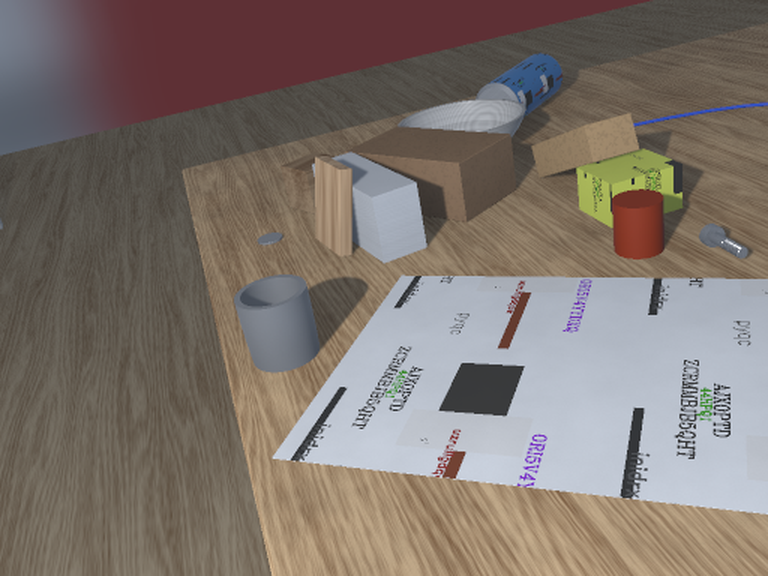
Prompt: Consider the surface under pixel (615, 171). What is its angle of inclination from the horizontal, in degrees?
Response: 0

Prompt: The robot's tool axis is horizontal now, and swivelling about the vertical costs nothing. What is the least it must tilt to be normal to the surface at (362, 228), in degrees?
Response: 0

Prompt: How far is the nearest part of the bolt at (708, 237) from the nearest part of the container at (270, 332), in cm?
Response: 27.1

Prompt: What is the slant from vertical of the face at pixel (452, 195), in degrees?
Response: 0

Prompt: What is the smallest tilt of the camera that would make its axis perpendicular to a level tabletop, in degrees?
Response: 64

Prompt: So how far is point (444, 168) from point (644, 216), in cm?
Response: 17.7

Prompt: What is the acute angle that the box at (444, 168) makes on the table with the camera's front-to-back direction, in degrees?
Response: 44

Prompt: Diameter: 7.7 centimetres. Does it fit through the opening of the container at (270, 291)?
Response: nope

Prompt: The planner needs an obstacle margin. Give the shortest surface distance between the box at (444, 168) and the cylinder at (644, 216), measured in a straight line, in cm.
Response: 13.2

